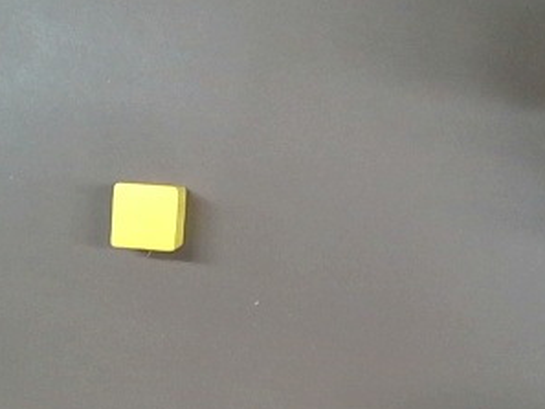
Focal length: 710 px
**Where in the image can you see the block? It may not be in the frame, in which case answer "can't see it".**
[149, 217]

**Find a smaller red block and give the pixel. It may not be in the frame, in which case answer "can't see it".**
can't see it

